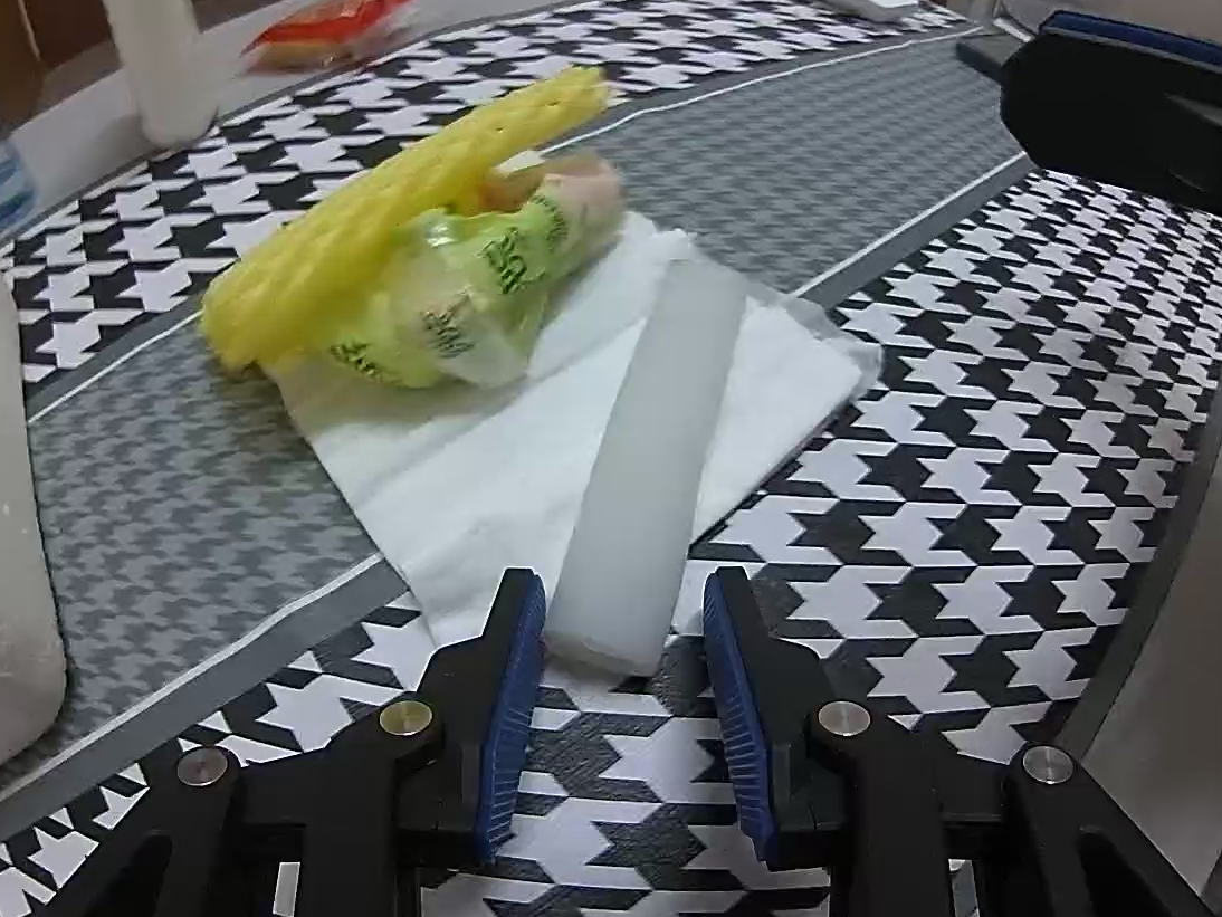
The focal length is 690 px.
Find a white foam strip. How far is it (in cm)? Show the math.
Position in the image: (651, 460)
Edges: (598, 454), (701, 482)
Apparent size = √((701 - 598)² + (482 - 454)²) = 107 px
Actual size ≈ 2.3 cm
Depth = focal length · actual size / apparent size = 690 · 2.3 / 107 = 14.8 cm
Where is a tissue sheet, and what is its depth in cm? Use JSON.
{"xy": [504, 483], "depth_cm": 14.4}
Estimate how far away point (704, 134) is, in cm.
24.3
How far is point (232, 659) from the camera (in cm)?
11.9
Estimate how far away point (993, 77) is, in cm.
31.6
